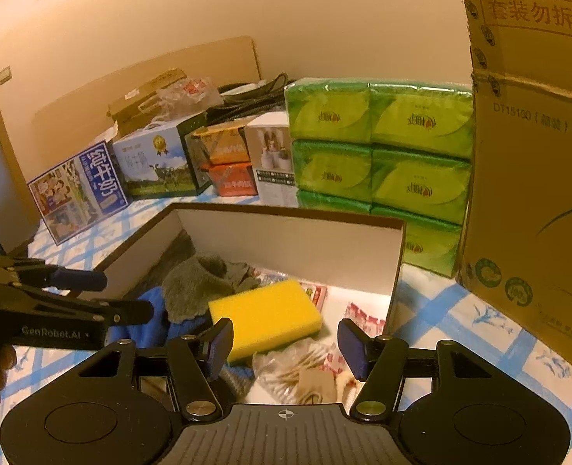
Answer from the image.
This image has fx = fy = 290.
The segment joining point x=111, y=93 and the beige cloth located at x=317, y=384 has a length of 160 centimeters.
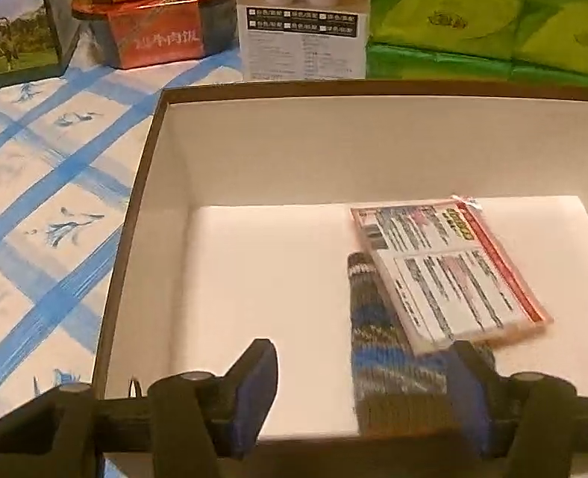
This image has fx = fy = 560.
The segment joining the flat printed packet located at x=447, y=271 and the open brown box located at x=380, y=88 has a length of 14 centimeters.
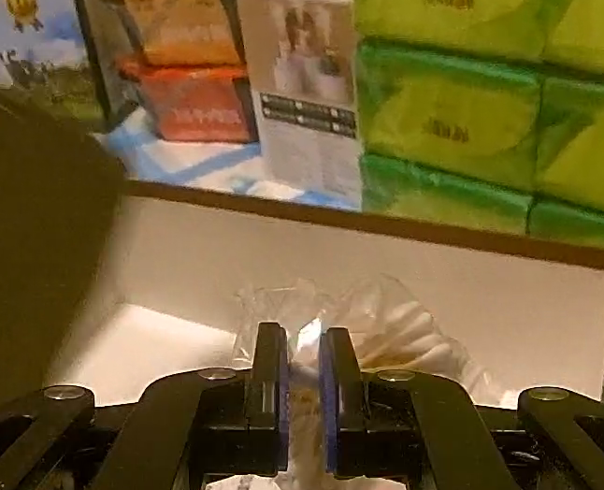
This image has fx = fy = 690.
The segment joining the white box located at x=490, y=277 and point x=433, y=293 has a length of 4 centimeters.
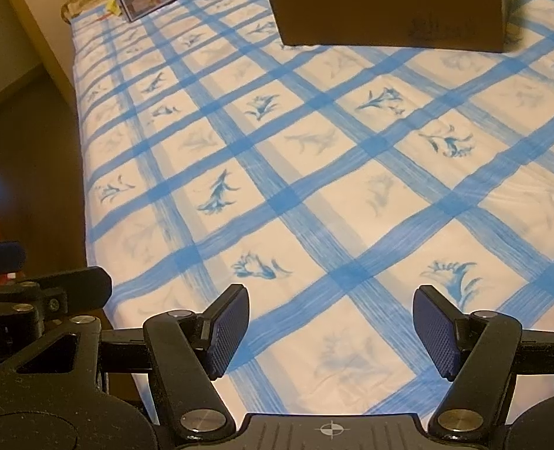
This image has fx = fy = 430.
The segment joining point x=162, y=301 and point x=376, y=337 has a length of 20 centimeters.
